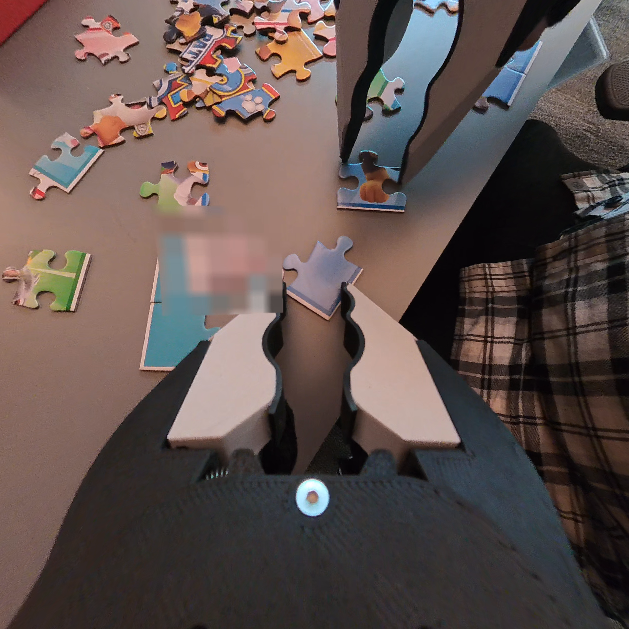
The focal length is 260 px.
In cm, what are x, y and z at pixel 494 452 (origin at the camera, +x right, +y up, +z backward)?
(4.1, -3.1, -6.0)

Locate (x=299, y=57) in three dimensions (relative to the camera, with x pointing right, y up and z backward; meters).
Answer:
(-0.011, 0.188, -0.194)

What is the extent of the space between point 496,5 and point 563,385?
0.241 meters

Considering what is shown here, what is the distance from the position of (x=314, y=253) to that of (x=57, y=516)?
0.624 ft

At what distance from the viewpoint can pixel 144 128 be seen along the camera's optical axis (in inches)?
7.16

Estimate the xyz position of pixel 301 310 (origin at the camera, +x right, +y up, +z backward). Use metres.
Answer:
(-0.007, 0.003, -0.154)

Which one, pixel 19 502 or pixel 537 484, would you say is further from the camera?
pixel 19 502

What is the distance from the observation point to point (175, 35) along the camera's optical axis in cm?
19.7

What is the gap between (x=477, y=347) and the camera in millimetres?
254

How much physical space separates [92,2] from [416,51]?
260mm

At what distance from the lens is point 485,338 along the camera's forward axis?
0.254 m

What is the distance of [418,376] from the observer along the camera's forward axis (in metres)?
0.079

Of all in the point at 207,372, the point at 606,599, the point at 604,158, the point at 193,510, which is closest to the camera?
the point at 193,510

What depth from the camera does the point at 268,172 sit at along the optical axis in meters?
0.174

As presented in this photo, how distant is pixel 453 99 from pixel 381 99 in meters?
0.086

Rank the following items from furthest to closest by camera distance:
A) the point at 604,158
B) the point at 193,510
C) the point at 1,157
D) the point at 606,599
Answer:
1. the point at 604,158
2. the point at 606,599
3. the point at 1,157
4. the point at 193,510

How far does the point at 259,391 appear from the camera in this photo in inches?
2.94

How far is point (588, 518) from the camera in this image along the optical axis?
0.204 meters

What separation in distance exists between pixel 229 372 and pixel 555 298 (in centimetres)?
27.9

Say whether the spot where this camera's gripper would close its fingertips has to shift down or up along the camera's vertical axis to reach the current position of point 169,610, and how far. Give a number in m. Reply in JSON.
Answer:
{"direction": "down", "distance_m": 0.057}

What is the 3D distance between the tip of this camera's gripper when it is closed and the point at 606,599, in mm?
354

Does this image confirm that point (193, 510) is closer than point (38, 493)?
Yes

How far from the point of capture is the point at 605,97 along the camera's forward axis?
306 mm

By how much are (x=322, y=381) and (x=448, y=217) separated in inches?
5.03

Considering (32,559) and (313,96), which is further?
(313,96)

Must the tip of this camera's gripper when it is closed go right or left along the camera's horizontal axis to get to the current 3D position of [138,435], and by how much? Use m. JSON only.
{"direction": "left", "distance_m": 0.043}

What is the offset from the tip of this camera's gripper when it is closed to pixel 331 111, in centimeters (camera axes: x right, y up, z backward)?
(1.1, 12.7, -3.3)
